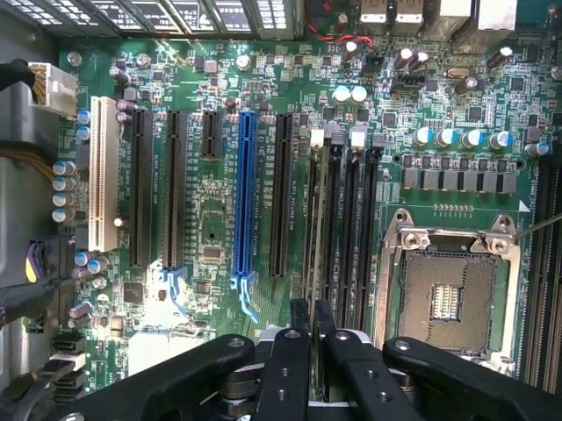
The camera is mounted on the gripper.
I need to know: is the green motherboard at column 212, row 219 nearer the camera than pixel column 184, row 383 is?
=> no
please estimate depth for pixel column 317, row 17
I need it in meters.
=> Its depth is about 0.185m.
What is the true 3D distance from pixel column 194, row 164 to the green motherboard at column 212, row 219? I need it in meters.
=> ~0.033m
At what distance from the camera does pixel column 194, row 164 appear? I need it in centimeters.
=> Its depth is about 19.9cm.
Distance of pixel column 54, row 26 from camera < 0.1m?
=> no
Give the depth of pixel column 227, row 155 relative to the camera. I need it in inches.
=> 7.8in or so.
